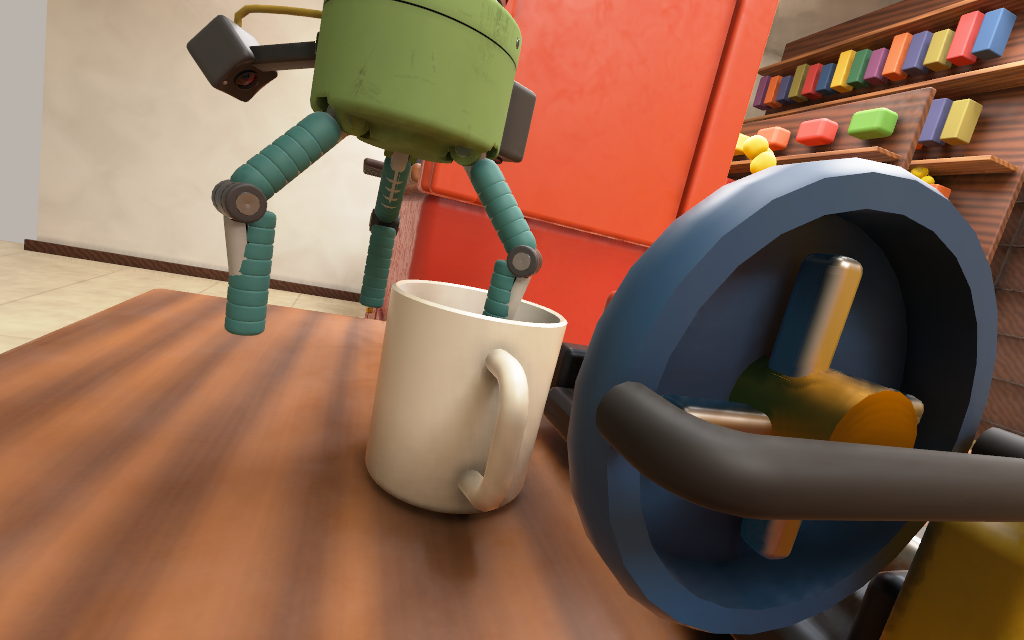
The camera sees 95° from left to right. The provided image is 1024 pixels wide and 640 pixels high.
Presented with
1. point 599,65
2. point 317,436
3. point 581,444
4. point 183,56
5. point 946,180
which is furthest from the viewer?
point 183,56

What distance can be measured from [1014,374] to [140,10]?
21.398ft

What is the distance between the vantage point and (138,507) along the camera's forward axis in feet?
0.589

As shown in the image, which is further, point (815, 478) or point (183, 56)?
point (183, 56)

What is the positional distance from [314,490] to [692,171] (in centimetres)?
64.6

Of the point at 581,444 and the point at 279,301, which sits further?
the point at 279,301

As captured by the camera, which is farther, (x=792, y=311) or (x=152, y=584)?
(x=152, y=584)

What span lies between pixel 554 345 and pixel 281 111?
168.02 inches

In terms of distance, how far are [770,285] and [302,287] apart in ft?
14.171

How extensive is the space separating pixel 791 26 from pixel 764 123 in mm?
1978

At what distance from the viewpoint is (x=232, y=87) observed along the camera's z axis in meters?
0.221

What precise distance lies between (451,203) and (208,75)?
113.6cm

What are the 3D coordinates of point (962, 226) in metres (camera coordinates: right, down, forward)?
(0.099, -0.021, 0.103)

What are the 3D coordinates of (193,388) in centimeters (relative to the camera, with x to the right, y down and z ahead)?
(-19.3, 4.1, 28.4)

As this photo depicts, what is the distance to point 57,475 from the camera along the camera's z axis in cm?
18.7

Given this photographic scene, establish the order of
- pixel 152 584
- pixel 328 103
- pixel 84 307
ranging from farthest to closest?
pixel 84 307
pixel 328 103
pixel 152 584

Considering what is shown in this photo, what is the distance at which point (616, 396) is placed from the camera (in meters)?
0.080

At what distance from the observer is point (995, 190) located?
2762 mm

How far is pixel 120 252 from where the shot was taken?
360.2 cm

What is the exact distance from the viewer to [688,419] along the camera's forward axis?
0.227ft

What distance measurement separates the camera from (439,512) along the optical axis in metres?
0.218

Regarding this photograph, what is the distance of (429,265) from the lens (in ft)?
4.404

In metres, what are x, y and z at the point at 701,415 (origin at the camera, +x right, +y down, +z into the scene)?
(0.039, 0.020, 0.098)
